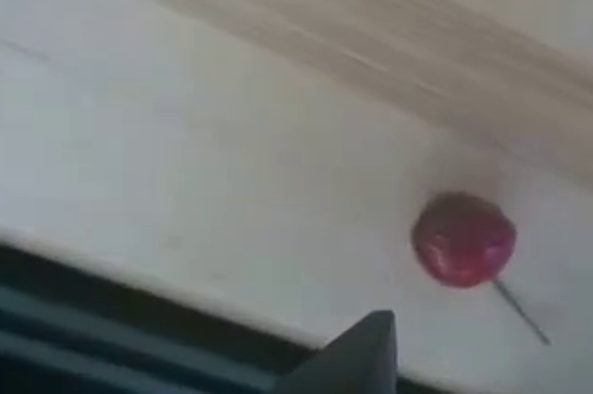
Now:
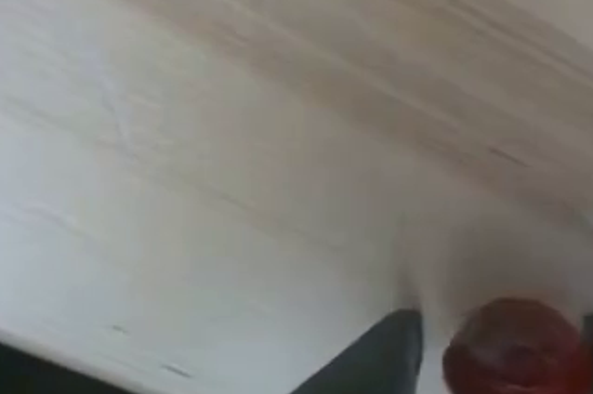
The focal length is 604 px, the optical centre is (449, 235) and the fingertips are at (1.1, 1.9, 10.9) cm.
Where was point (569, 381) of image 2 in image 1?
[500, 248]
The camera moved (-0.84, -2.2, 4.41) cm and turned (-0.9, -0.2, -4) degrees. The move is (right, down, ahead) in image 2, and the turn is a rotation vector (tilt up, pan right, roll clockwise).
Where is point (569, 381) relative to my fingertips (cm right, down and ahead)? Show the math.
In image 1: (500, 248)
Lens distortion: small
With the camera's turn undone = (500, 248) rotated by (0.9, 0.2, 4) degrees = (501, 242)
Shift in y = 242 − 381 = -139 px
Pixels from centre = 242 − 235 = 7 px
Depth = (focal length × move down − pixels from centre × move ahead) / shift = (604 × (-2.2) − 7 × 4.41) / (-139) = (-1328.8 − 30.87) / (-139) = -1359.67 / (-139) = 9.8 cm
Right of the camera = (x − centre x) × depth / focal length = (569 − 449) × 9.8 / 604 = 1.9 cm
Down from the camera = (y − centre y) × depth / focal length = (381 − 235) × 9.8 / 604 = 2.4 cm
From the fingertips = (right, down, depth) − fingertips = (1.9, 2.4, 9.8) − (1.1, 1.9, 10.9) = (0.8, 0.5, -1.1) cm
If I closed now, would that point be between the fingertips? yes
